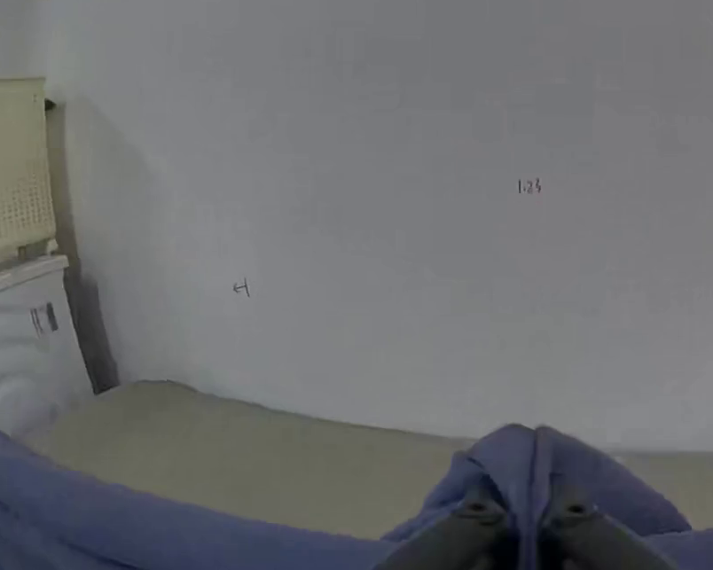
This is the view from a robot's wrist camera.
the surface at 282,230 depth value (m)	1.022
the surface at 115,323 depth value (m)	1.428
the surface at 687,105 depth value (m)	0.602
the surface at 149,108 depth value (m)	1.152
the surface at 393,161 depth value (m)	0.865
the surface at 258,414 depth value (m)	1.129
